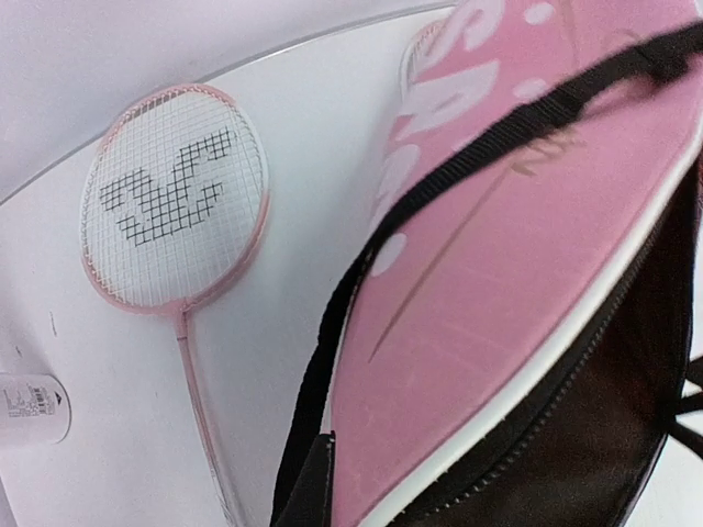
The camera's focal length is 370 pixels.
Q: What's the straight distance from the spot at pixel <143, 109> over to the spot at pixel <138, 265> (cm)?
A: Estimated: 18.4 cm.
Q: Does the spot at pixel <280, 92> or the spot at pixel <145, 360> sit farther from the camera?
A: The spot at pixel <280, 92>.
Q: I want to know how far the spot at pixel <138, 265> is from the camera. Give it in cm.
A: 29.5 cm from the camera.
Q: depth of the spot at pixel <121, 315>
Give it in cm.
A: Around 28.3 cm.
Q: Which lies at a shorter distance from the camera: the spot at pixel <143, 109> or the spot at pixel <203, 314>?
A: The spot at pixel <203, 314> is the nearer one.
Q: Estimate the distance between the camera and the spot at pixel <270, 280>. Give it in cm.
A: 28.4 cm, roughly.
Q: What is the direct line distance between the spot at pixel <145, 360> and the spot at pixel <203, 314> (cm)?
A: Looks like 6.6 cm.
